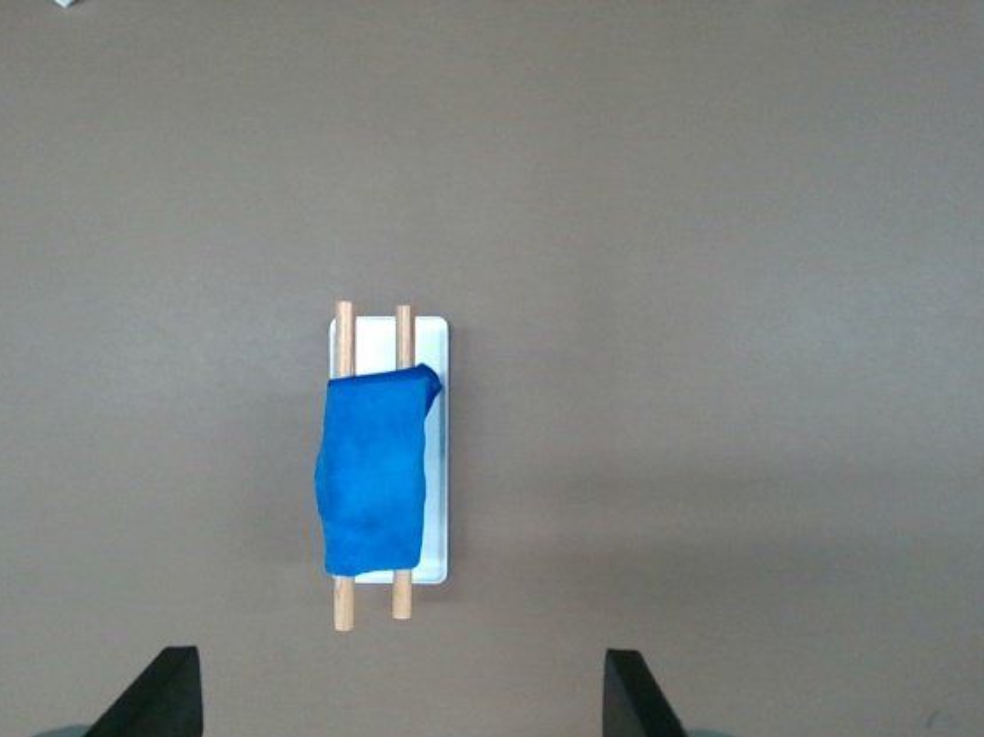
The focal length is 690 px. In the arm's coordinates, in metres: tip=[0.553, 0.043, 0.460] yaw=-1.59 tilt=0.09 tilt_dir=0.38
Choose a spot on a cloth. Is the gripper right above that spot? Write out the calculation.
Cloth: at (371, 455)
Spot straight below the gripper: (452, 495)
Offset right in the picture ≈ -0.053 m
Offset up in the picture ≈ 0.043 m
Picture right, in the arm's axes = (cos(yaw), sin(yaw)) = (cos(-1.59), sin(-1.59)) = (-0.019, -1.000)
Picture up, in the arm's axes = (-sin(yaw), cos(yaw)) = (1.000, -0.019)
Move = offset right × picture right + offset up × picture up = -0.053 × (-0.019, -1.000) + 0.043 × (1.000, -0.019) = (0.044, 0.052) m
New position = tip + move = (0.553, 0.043) + (0.044, 0.052) = (0.597, 0.095) m
Distance to move = √(0.044² + 0.052²) = 0.068 m
Lined up (within 0.02 m)? 0.068 ≥ 0.02, so no
